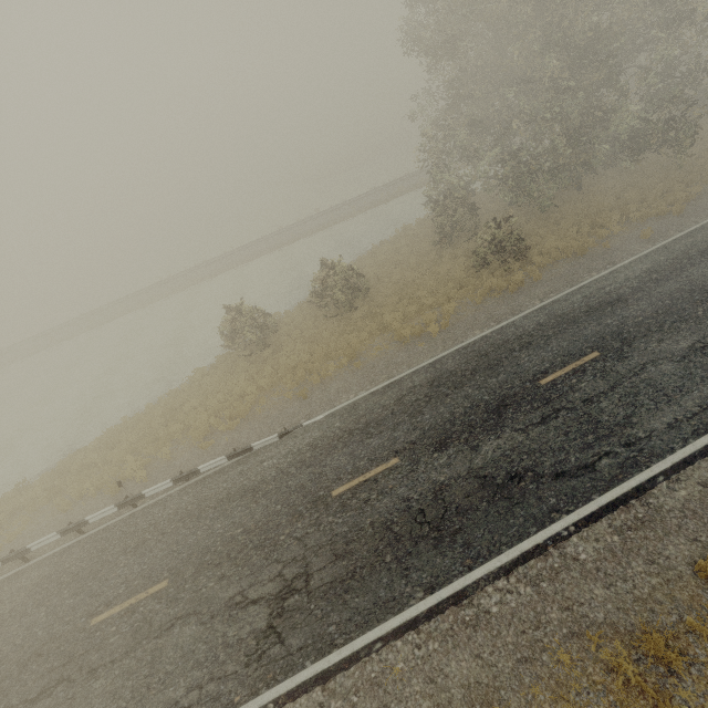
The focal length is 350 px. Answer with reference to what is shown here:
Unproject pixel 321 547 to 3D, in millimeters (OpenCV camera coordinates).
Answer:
(-864, 5108, 9367)

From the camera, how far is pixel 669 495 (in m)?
7.96

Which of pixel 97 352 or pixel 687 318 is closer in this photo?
pixel 687 318

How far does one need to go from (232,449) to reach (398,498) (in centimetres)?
741

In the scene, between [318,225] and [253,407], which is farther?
[318,225]

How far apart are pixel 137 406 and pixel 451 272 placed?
19.3m

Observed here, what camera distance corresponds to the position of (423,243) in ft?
77.9

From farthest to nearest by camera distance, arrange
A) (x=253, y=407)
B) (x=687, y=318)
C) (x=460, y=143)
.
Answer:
(x=460, y=143) → (x=253, y=407) → (x=687, y=318)

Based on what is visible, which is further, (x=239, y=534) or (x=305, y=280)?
(x=305, y=280)

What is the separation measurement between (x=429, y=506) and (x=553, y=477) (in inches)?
125

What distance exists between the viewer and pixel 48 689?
8.73 m

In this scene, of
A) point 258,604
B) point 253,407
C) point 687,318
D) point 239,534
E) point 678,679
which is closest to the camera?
point 678,679

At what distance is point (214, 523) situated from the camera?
1111 cm

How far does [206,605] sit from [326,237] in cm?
3216

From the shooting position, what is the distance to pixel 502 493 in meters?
8.97

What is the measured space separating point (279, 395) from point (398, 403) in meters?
5.93

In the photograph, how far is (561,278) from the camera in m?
16.0

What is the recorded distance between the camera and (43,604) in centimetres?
1079

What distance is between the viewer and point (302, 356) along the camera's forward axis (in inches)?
687

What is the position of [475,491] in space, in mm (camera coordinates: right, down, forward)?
(3160, 3593, 9234)

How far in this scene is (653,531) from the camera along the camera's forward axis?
754cm
